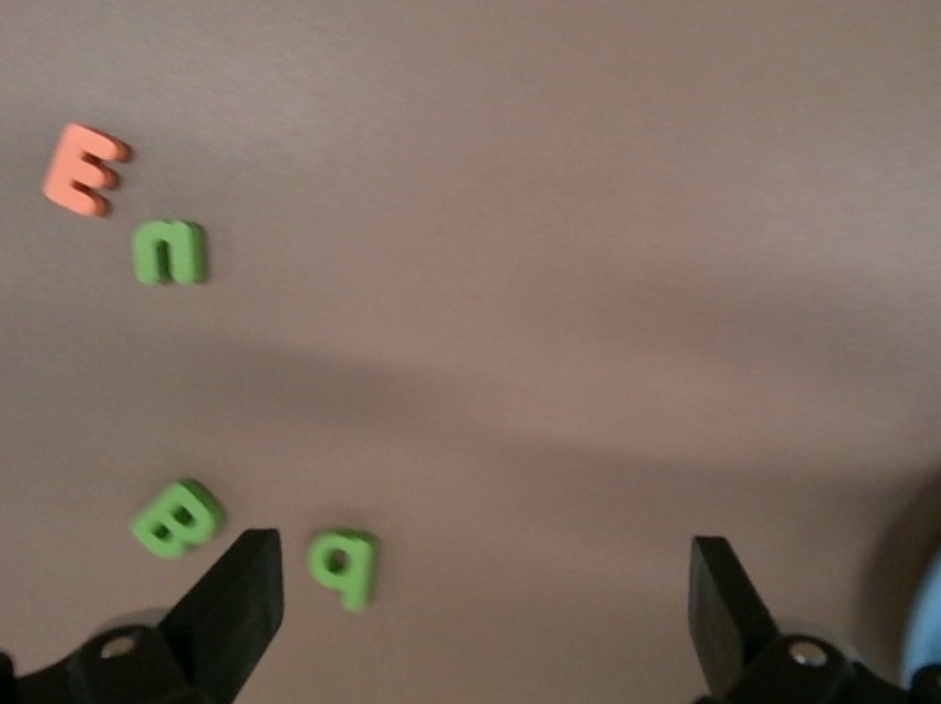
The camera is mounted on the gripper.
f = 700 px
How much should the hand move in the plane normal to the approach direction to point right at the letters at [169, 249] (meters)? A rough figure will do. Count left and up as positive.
[0.13, 0.07]
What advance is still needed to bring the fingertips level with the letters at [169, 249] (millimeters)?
116
